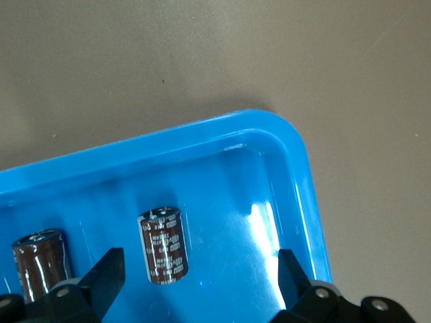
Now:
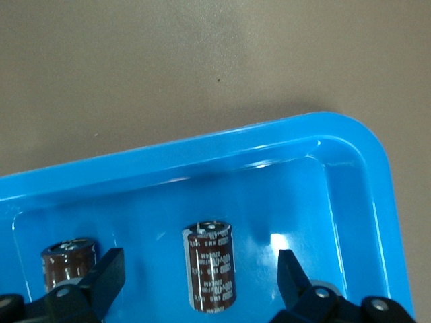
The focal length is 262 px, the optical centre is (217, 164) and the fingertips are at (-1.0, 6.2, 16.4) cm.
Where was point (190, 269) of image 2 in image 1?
[145, 249]
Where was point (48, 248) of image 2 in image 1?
[18, 240]
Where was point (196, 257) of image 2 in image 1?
[150, 239]
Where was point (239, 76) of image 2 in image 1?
[182, 76]
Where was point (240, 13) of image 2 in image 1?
[179, 17]
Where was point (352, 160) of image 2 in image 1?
[280, 151]
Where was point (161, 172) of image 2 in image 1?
[118, 167]
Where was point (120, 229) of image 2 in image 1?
[85, 218]
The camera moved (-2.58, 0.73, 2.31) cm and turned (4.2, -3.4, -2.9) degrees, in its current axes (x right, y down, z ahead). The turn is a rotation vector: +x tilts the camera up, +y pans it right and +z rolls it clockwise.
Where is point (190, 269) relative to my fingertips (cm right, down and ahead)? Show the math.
In image 1: (145, 249)
Lens distortion: small
Corrected for the turn = (145, 249) rotated by (-4.2, 3.4, 2.9) degrees = (155, 266)
Parallax in x = 155 − 190 = -35 px
Pixels from centre = 155 − 217 = -62 px
Depth = (focal length × move right − pixels from centre × move ahead) ÷ parallax = (262 × (-2.58) − (-62) × 2.31) ÷ (-35) = (-675.96 − (-143.22)) ÷ (-35) = -532.74 ÷ (-35) = 15.2 cm
Right of the camera = (x − centre x) × depth ÷ focal length = (190 − 217) × 15.2 ÷ 262 = -1.6 cm
Down from the camera = (y − centre y) × depth ÷ focal length = (269 − 164) × 15.2 ÷ 262 = 6.1 cm
From the fingertips = (right, down, depth) − fingertips = (-1.6, 6.1, 15.2) − (-1.0, 6.2, 16.4) = (-0.6, -0.1, -1.2) cm
Between the fingers? yes
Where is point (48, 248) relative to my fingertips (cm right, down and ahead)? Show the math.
In image 1: (18, 240)
Lens distortion: small, but there's too little parallax to triangulate reliably
Depth by eye ≈ 16.1 cm
Right of the camera = (x − centre x) × depth ÷ focal length = (48 − 217) × 16.1 ÷ 262 = -10.4 cm
Down from the camera = (y − centre y) × depth ÷ focal length = (248 − 164) × 16.1 ÷ 262 = 5.2 cm
From the fingertips = (right, down, depth) − fingertips = (-10.4, 5.2, 16.1) − (-1.0, 6.2, 16.4) = (-9.4, -1.0, -0.3) cm
Between the fingers? no
